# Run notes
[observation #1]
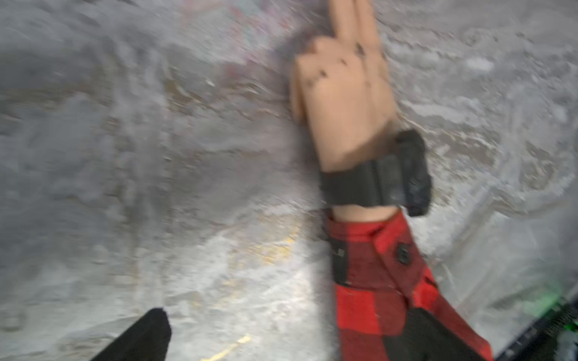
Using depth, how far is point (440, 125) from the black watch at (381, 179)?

Looks like 13.4 centimetres.

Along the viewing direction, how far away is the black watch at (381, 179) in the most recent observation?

Roughly 15.0 centimetres from the viewpoint.

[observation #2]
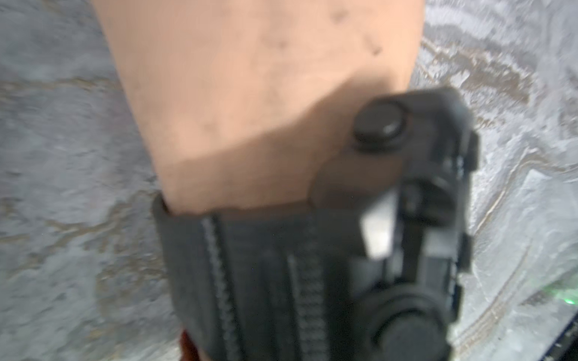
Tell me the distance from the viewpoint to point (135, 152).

I'd estimate 10.5 centimetres.

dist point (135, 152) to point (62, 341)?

Around 7.4 centimetres, point to point.

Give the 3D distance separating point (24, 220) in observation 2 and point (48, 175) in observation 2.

Estimated: 1.7 centimetres.

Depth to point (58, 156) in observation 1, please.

It's roughly 17.1 centimetres from the lens.

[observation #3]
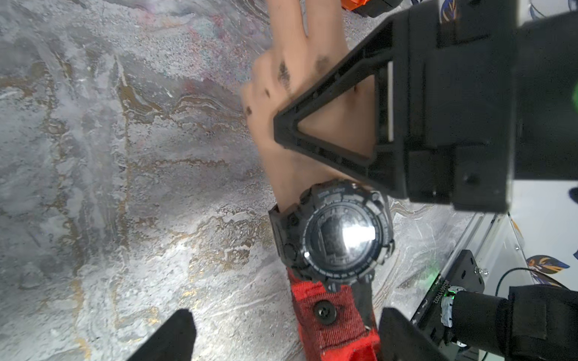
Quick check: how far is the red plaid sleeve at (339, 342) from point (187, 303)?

Just about 11.2 centimetres.

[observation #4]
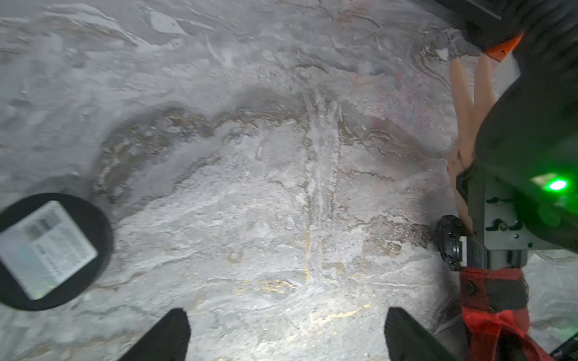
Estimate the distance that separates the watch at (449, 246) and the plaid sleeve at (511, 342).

I get 8.6 centimetres.

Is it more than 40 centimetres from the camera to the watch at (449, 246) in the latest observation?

no

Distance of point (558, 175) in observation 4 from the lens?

The depth is 12.1 centimetres.

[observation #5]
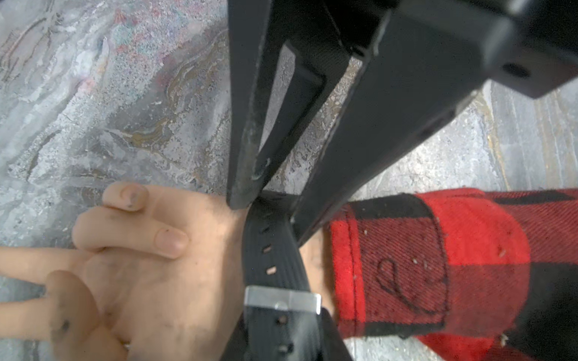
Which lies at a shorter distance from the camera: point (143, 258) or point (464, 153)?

The nearer one is point (143, 258).

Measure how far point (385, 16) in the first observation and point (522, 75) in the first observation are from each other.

The distance is about 16.4 centimetres.

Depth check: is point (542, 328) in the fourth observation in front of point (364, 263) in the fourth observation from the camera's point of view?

no

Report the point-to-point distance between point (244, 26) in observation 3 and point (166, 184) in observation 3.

My estimate is 16.2 centimetres.

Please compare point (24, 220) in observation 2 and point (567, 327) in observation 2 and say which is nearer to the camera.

Point (24, 220) in observation 2 is nearer the lens.

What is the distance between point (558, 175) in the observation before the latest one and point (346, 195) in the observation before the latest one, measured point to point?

approx 17.5 centimetres

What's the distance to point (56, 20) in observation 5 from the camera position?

Looks like 20.9 centimetres.

